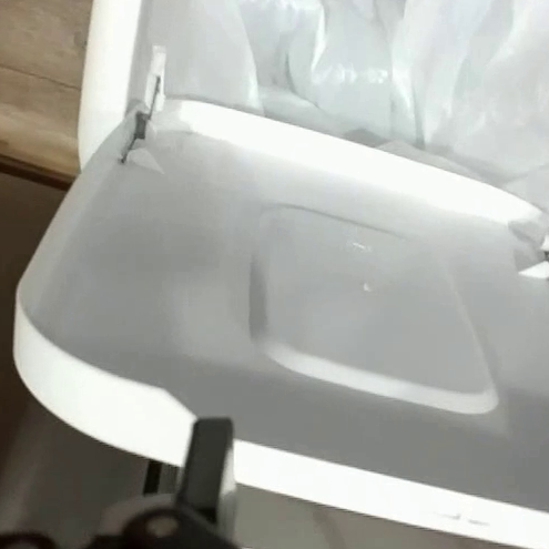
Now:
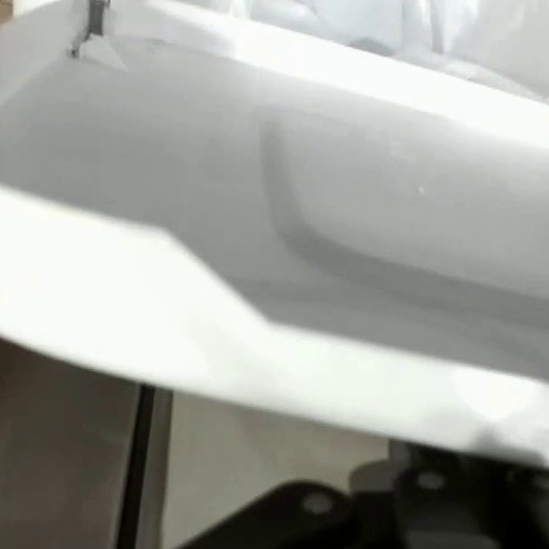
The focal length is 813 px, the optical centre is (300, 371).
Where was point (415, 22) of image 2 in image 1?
[401, 117]
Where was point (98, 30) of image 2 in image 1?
[141, 136]
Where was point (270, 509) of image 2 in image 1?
on the gripper
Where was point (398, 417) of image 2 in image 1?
moved
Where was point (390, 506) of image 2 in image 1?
on the gripper
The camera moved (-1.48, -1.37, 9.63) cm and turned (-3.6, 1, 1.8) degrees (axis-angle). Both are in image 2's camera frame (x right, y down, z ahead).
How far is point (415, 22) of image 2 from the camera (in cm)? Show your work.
Match in image 1: (401, 117)
Lens distortion: small
Corrected for the turn = (401, 117) rotated by (3.6, -1, -1.8) degrees = (380, 57)
Parallax in x = 380 - 415 = -35 px
Pixels from centre = 380 - 300 = 80 px
Depth = (focal length · move right - pixels from centre · move ahead) / parallax = (813 · (-1.48) - 80 · 9.63) / (-35) = (-1203.24 - 770.4) / (-35) = -1973.64 / (-35) = 56.4 cm
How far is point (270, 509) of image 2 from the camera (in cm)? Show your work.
Match in image 1: it moves with the camera, so can't triangulate
Depth by eye ≈ 11.8 cm
